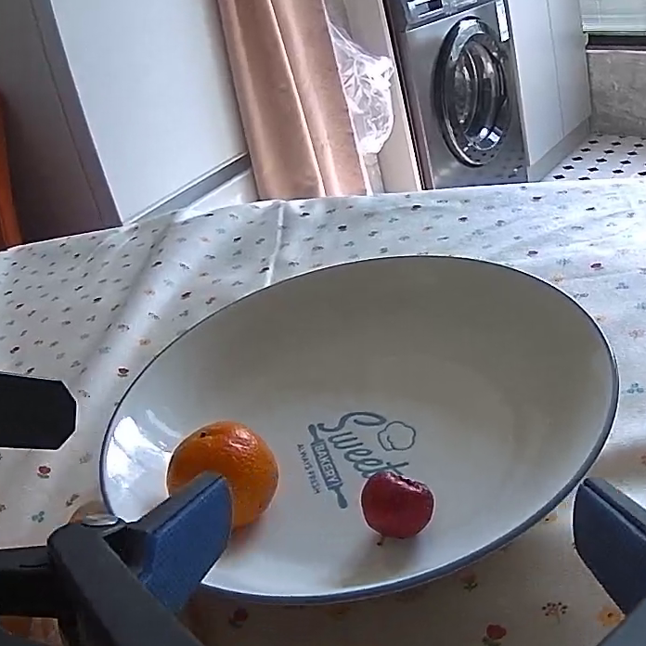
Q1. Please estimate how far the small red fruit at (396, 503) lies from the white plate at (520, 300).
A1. about 12.1 centimeters

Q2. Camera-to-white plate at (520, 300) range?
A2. about 31.1 centimeters

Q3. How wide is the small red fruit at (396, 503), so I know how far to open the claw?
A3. about 2.6 centimeters

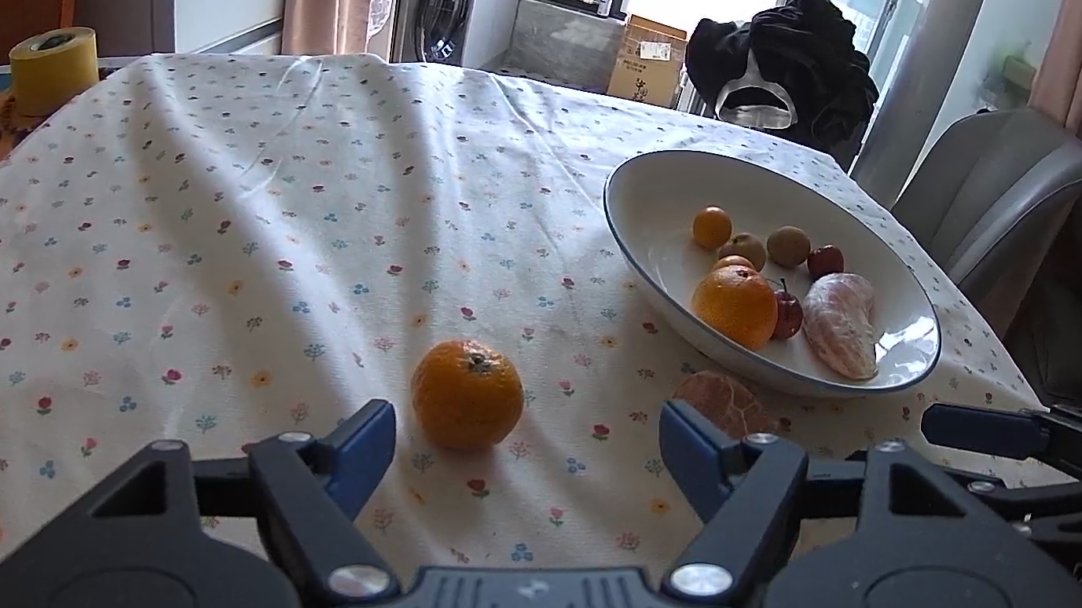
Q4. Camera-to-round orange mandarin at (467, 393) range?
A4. about 18.6 centimeters

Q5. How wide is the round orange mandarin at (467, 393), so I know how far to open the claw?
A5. about 3.8 centimeters

